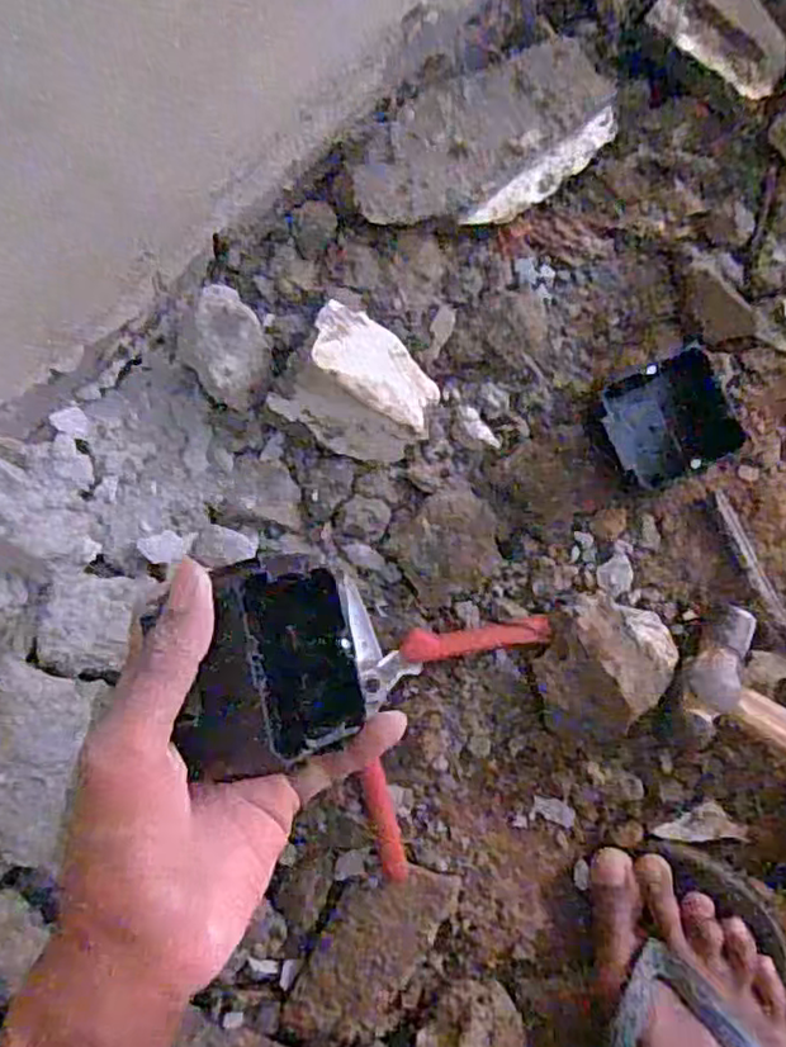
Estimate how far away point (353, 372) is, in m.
0.434
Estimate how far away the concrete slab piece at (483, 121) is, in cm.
45.5
